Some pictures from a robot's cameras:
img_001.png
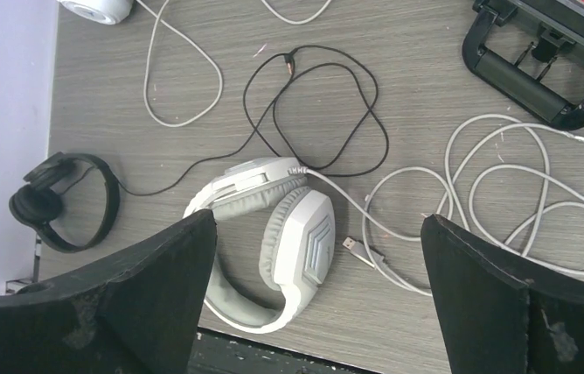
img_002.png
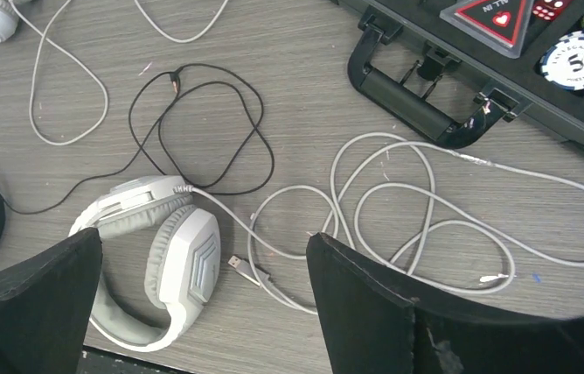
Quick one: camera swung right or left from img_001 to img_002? Right.
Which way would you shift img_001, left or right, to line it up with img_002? Left.
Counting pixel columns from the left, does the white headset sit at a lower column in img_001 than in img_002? No.
